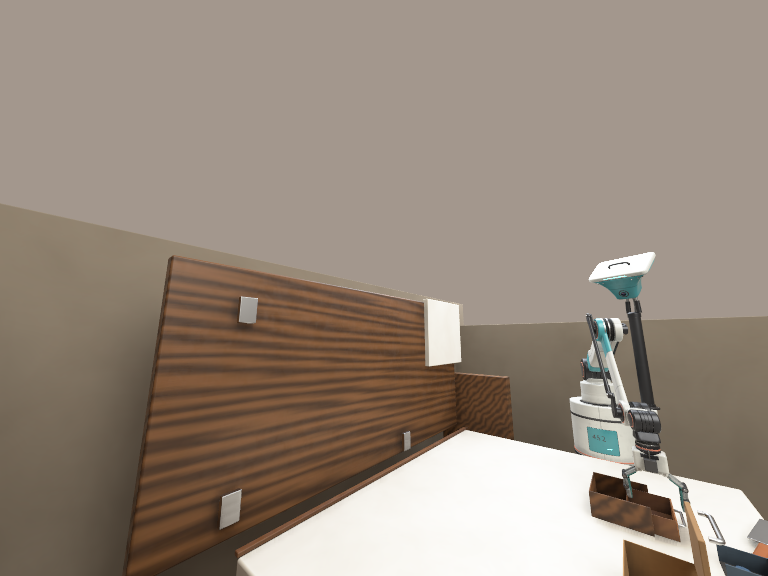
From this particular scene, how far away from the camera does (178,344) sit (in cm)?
84.4

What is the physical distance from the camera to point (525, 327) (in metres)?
2.54

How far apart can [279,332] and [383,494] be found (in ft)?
2.46

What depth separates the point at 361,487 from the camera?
1.14 m

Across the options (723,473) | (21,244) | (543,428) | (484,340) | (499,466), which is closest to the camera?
(21,244)

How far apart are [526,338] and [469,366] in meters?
0.62

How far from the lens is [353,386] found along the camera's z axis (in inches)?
53.34

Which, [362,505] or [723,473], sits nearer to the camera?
[362,505]

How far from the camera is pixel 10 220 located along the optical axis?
2.761 feet

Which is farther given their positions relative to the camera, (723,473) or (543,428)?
(543,428)

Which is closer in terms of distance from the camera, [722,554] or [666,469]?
[722,554]

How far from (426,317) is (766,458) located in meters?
2.10

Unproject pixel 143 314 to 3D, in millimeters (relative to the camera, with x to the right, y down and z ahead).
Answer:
(-902, 99, 1051)

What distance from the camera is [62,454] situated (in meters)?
0.87

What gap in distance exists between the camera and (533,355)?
246.5 cm

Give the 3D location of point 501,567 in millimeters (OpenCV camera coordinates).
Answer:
(312, 742, 744)

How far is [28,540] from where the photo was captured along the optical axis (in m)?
0.80

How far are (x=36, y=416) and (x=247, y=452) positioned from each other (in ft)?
2.00

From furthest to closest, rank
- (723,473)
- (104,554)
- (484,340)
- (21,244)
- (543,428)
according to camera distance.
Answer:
(484,340), (543,428), (723,473), (104,554), (21,244)

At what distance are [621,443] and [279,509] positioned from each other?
1619 mm

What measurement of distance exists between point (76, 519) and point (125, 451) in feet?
0.63

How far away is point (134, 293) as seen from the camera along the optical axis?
1038mm

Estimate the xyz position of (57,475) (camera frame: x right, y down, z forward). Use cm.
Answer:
(-99.5, 57.1, 85.4)
